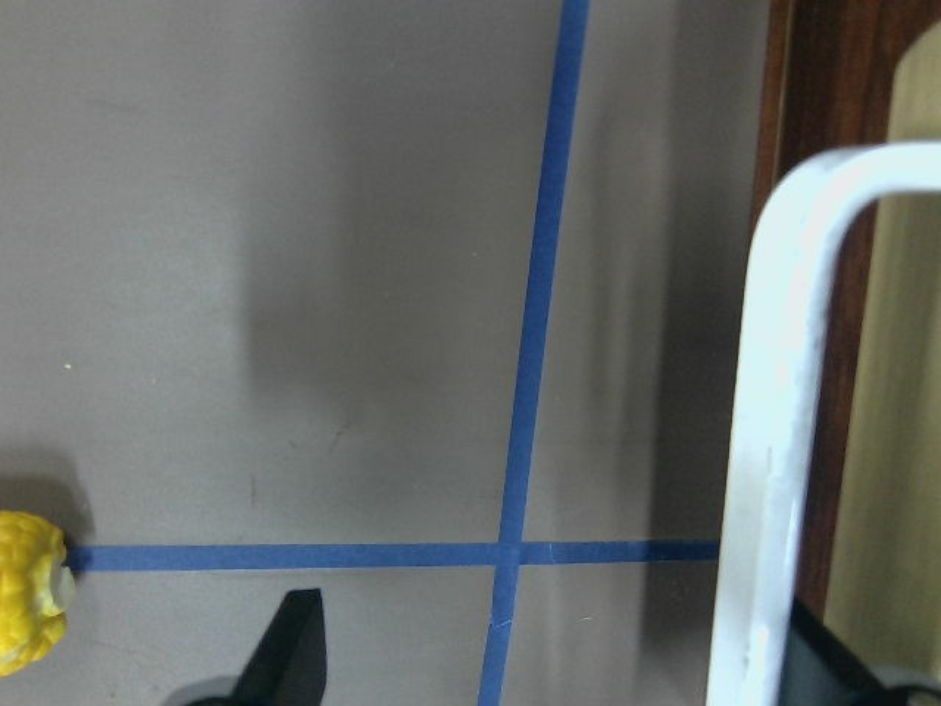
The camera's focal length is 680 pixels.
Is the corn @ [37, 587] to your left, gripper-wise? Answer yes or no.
yes
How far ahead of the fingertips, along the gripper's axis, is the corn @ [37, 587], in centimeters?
4.2 centimeters
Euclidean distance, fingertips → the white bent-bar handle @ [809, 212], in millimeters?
106 millimeters
